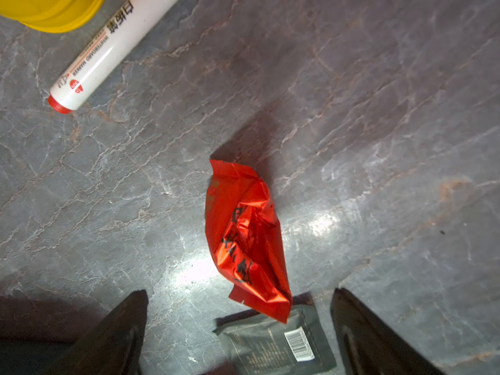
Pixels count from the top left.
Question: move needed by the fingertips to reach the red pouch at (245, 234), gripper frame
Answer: Right: 0.2 inches; up: 0.4 inches; forward: 1.4 inches

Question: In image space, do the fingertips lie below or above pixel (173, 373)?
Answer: Above

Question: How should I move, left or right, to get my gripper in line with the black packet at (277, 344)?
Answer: Right

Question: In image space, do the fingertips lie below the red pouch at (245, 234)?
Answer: Yes

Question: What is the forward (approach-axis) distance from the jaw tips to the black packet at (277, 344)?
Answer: 1.8 inches

